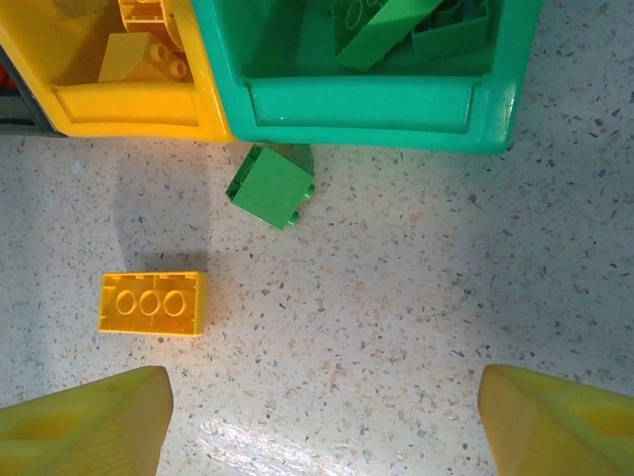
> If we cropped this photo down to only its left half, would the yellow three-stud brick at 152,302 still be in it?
yes
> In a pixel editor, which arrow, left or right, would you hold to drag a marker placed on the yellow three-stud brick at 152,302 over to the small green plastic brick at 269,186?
right
